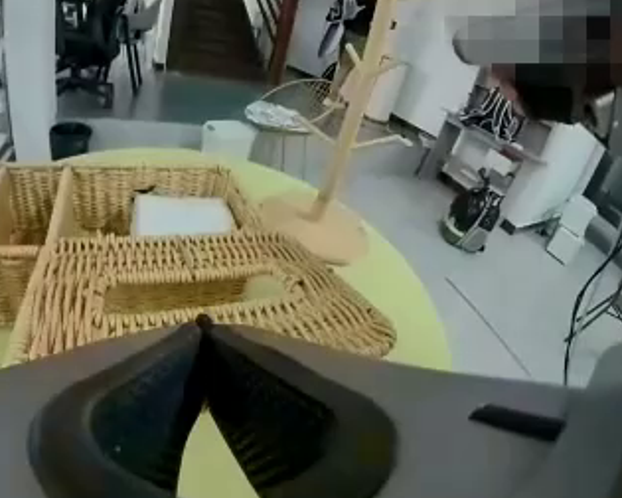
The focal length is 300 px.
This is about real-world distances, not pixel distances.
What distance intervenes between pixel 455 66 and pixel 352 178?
1751 mm

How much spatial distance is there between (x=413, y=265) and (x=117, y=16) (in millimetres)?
2444

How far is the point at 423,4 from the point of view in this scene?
2806 mm

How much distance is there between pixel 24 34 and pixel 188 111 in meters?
1.216

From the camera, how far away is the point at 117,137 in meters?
1.458

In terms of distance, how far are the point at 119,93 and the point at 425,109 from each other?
313.9 cm

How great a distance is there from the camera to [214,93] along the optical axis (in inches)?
93.10

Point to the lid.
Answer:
(202,287)

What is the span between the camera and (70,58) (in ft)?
3.757

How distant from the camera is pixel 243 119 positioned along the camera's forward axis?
2033 mm

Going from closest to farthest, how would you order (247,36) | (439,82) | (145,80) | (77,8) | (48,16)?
(48,16) < (77,8) < (145,80) < (439,82) < (247,36)

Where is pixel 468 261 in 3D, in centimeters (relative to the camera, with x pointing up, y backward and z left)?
(-11.5, -212.6, -108.0)

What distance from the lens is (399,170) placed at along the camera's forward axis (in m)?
2.970

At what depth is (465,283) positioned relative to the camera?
1909 mm

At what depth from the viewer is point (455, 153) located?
3.058 m

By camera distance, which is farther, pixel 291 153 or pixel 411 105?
pixel 411 105

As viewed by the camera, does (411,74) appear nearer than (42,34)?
No

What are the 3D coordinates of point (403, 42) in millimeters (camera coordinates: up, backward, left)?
(2326, -3150, -1269)
